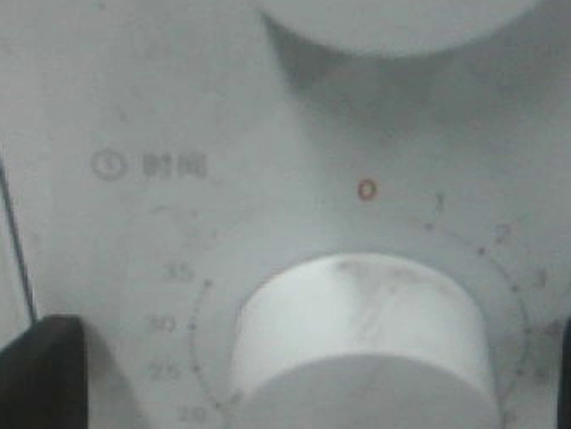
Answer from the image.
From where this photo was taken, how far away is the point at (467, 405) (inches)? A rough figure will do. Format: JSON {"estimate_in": 4}
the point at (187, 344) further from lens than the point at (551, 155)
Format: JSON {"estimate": true}
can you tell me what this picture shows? a blurry close-up of a whitish control panel with a round knob ringed by numbers, part of another knob above it, and dark gripper tips at the lower edges.
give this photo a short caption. close-up of an appliance's timer knob
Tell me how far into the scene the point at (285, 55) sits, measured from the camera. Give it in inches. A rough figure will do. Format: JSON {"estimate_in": 4}
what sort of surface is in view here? it's the pale, plain front panel of an appliance, with printed markings on it.
